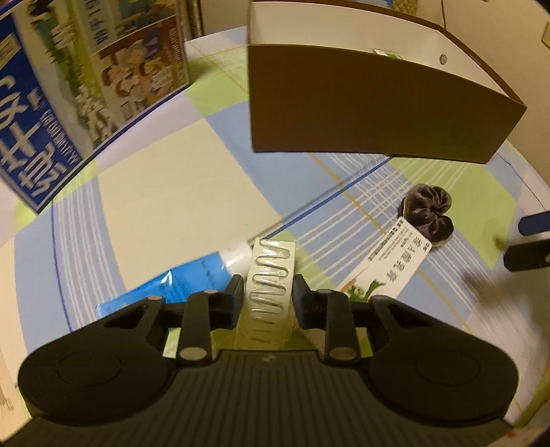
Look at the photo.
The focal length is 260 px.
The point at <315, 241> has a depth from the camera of 21.5 cm.
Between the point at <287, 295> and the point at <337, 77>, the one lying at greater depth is the point at <337, 77>.
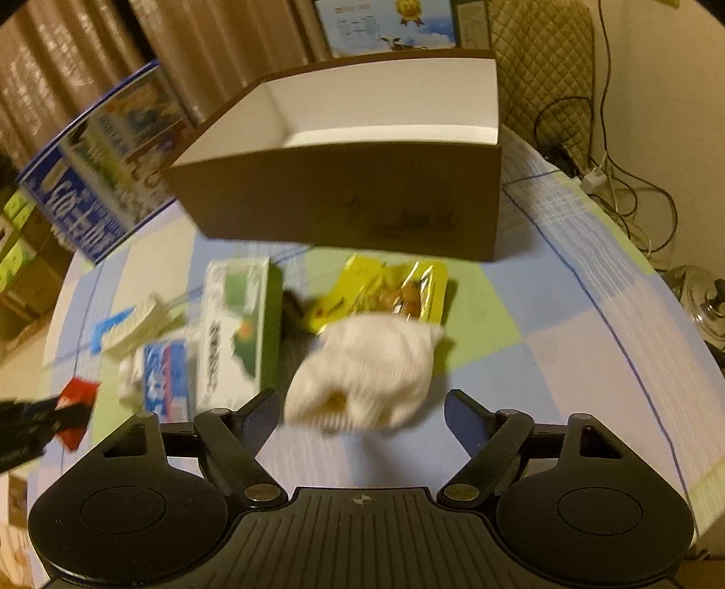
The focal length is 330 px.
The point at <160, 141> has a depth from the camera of 40.0 cm.
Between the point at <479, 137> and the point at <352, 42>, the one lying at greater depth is the point at <352, 42>.
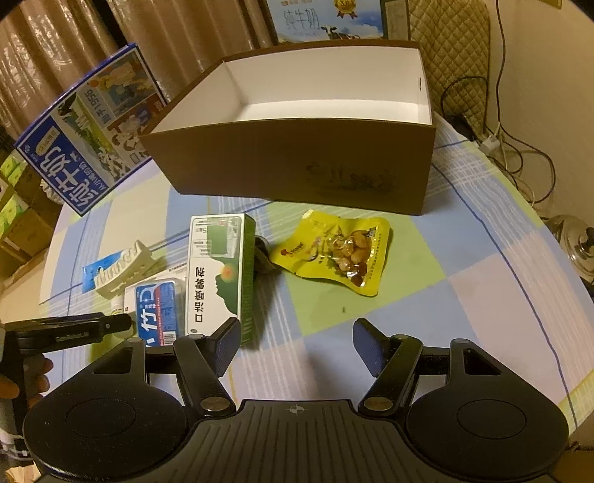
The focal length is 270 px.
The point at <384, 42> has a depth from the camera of 30.7 cm.
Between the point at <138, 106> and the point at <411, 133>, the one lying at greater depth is the point at <138, 106>.
